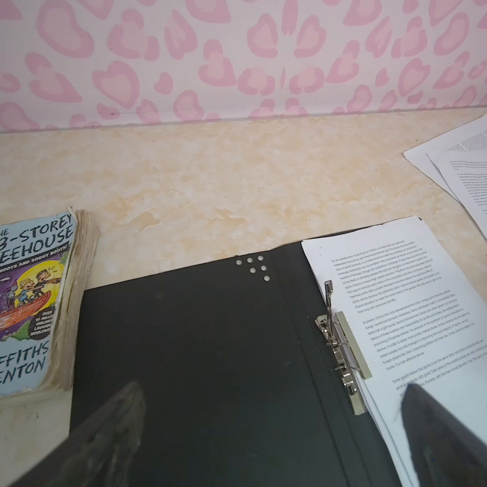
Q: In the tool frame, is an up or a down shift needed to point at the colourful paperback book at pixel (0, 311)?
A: Down
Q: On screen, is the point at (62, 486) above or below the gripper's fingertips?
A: Below
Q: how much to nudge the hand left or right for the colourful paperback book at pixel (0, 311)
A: Left by 271 mm
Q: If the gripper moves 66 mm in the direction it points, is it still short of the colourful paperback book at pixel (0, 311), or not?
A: Yes
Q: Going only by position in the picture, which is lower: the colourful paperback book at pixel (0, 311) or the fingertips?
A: The fingertips
